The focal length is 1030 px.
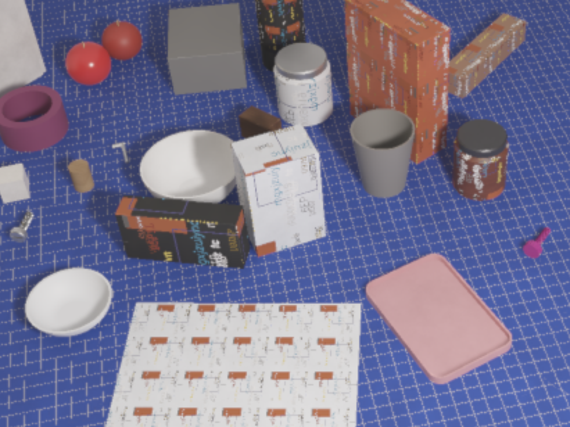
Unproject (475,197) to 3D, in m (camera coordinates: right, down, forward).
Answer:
(0.271, -0.023, 1.455)

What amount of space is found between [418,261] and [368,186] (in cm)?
15.7

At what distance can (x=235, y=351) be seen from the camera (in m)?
1.31

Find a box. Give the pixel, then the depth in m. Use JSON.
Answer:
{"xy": [484, 54], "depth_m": 1.643}

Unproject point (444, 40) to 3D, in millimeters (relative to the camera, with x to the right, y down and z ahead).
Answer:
(220, -238, 1408)

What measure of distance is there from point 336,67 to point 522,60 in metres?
0.31

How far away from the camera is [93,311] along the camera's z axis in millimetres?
1379

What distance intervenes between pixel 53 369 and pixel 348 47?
0.62 meters

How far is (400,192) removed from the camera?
1491mm

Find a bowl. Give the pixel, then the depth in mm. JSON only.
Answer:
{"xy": [190, 167], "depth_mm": 1553}

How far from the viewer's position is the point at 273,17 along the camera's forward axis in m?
1.64

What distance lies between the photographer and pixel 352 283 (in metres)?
1.38

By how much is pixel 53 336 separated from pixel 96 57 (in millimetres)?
525

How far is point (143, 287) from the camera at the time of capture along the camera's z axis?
1.41m

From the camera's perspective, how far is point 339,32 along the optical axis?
70.30 inches

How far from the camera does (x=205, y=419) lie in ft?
4.09
